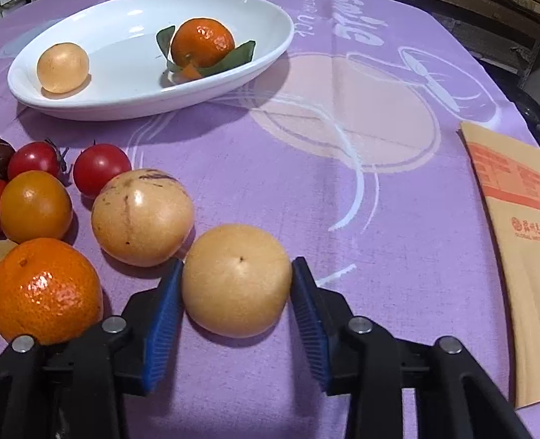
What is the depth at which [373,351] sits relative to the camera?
0.07 meters

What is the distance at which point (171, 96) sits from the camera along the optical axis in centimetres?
15.8

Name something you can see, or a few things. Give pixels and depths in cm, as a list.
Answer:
- pale yellow round fruit (237, 280): 10.6 cm

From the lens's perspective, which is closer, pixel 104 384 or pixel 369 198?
pixel 104 384

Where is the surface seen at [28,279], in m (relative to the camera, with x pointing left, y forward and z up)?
(0.080, 0.081, -0.023)

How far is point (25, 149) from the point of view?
132 mm

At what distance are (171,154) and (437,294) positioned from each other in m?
0.17

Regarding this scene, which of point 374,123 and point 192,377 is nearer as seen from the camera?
point 192,377

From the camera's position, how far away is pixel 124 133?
0.18 meters

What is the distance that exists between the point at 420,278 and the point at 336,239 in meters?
0.05

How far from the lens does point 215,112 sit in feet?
0.66

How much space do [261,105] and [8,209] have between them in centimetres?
17.4

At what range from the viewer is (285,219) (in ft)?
0.52

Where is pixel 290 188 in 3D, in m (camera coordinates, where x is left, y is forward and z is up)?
(-0.011, 0.169, 0.017)

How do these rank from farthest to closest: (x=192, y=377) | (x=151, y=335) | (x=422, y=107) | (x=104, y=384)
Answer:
1. (x=422, y=107)
2. (x=192, y=377)
3. (x=151, y=335)
4. (x=104, y=384)

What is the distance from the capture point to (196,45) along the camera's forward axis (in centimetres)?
17.6

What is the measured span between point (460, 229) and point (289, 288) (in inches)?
4.66

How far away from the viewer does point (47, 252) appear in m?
0.09
